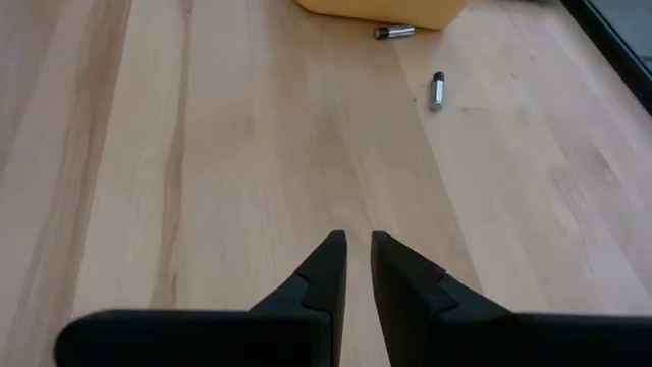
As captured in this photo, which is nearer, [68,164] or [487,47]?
[68,164]

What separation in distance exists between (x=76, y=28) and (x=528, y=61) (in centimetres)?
41.2

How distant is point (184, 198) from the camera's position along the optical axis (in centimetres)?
19.2

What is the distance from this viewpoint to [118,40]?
0.778 feet

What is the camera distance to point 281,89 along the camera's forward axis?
0.820ft

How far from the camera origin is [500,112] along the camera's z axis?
0.973 ft

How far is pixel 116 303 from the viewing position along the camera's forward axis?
15.8 centimetres

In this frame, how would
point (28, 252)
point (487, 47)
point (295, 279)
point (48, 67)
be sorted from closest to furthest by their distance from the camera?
point (295, 279)
point (28, 252)
point (48, 67)
point (487, 47)

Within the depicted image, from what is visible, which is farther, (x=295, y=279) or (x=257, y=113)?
(x=257, y=113)

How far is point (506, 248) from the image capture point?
226 millimetres

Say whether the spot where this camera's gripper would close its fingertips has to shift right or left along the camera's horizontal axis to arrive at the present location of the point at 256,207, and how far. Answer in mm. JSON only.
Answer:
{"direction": "left", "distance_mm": 53}

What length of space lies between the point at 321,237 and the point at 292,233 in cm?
1.7

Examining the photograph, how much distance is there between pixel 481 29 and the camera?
0.360 m

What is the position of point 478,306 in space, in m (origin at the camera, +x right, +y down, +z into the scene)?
(0.028, 0.022, 0.060)

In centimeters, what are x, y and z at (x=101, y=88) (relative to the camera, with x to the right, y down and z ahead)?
(-14.8, -6.4, 21.4)

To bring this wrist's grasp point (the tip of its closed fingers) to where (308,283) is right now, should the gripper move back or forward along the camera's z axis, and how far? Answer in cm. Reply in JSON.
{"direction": "back", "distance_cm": 4.0}

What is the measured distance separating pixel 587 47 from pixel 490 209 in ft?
1.033

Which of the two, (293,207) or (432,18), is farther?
(432,18)

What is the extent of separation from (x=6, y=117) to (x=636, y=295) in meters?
0.424

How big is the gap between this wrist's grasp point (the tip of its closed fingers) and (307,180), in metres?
0.112

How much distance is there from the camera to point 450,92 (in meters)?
0.294

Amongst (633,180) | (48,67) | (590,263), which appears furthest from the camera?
(633,180)

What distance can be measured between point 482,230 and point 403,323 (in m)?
0.180

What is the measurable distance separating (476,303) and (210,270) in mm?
147

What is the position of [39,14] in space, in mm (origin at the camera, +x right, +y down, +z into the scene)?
(-204, -121, 231)

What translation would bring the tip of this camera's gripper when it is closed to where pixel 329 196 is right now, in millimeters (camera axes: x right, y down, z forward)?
(-9, -12, 105)

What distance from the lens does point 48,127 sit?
0.633 feet
